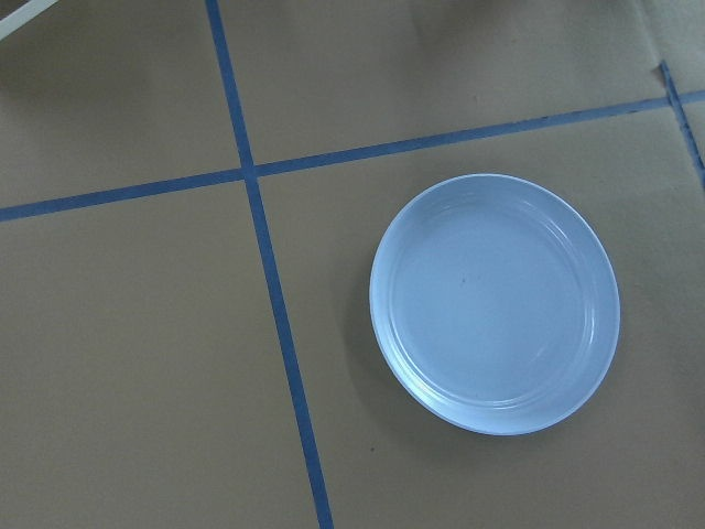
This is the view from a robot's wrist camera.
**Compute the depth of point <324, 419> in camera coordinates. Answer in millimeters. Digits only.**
367

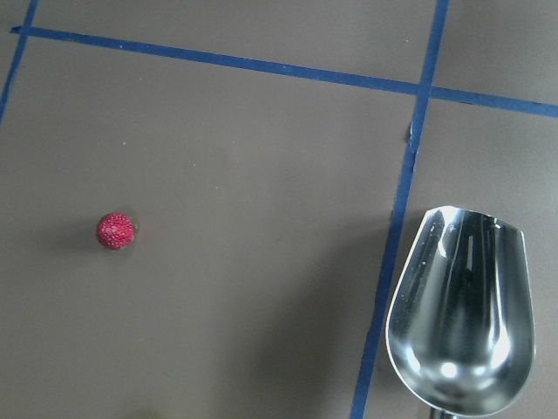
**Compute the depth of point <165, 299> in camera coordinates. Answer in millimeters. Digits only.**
355

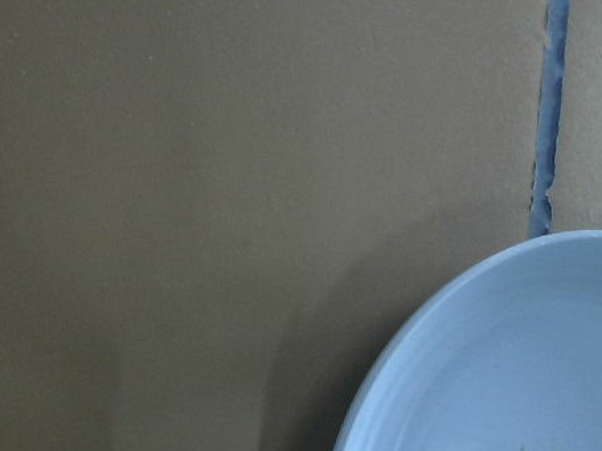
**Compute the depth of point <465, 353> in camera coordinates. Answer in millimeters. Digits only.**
211

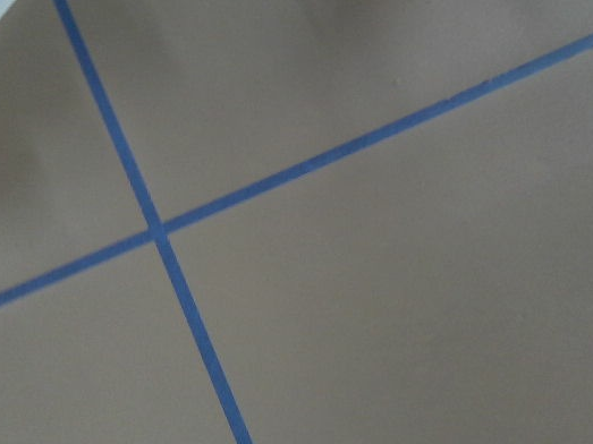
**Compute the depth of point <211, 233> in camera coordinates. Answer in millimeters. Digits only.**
360

